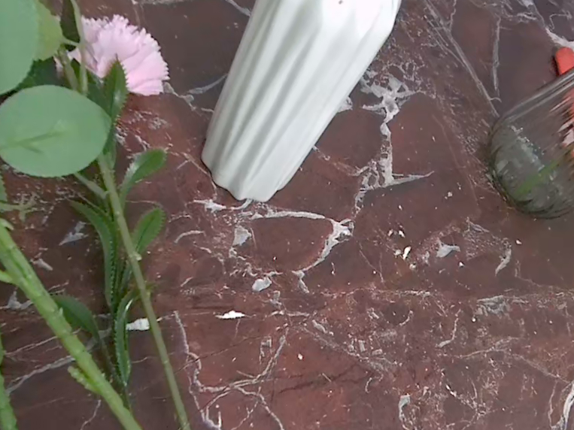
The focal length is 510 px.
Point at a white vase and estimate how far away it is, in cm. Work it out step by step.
Pixel: (324, 14)
Opposite edges: (255, 1), (371, 61)
Size in pixels = sqrt((371 - 255)**2 + (61 - 1)**2) = 131 px
Physical size ~ 5.8 cm
Distance from the camera = focal length * physical size / size in pixels = 510 * 5.8 / 131 = 22.6 cm
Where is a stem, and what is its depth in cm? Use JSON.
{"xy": [148, 311], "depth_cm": 24.5}
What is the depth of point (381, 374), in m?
0.327
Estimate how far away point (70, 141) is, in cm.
19.6
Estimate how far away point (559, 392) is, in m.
0.393
